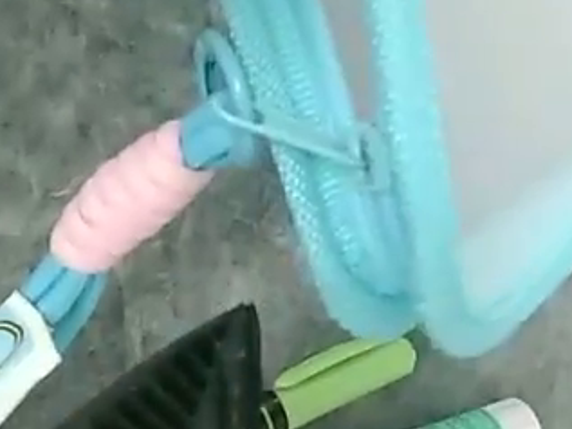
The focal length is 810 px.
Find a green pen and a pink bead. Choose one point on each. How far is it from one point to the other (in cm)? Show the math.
Green pen: at (347, 372), depth: about 20.9 cm
Pink bead: at (143, 186), depth: about 13.7 cm
Difference in the image plane: about 5.8 cm
Depth difference = 20.9 - 13.7 = 7.2 cm
Distance = sqrt(difference in the image plane^2 + depth difference^2) = sqrt(5.8^2 + 7.2^2) = 9.2 cm
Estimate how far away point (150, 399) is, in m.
0.105
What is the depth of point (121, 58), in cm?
20.1
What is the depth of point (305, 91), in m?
0.120
